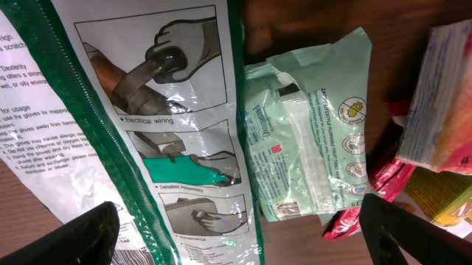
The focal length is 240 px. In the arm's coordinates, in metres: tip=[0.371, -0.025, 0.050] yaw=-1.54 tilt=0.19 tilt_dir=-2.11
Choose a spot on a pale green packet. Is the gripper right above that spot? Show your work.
Pale green packet: pixel (310, 148)
Going straight down, the gripper lands at: (224, 169)
Offset right in the image ≈ 0.046 m
Offset up in the image ≈ 0.005 m
Image right, in the arm's axes = (cos(yaw), sin(yaw)) = (cos(-1.54), sin(-1.54)) = (0.031, -1.000)
Image up, in the arm's axes = (-sin(yaw), cos(yaw)) = (1.000, 0.031)
Move = offset right × image right + offset up × image up = 0.046 × (0.031, -1.000) + 0.005 × (1.000, 0.031) = (0.006, -0.046) m
Goal = tip + move = (0.371, -0.025) + (0.006, -0.046) = (0.377, -0.071) m
Distance to move = √(0.006² + (-0.046)²) = 0.046 m
Lined up (within 0.02 m)? 0.046 ≥ 0.02, so no
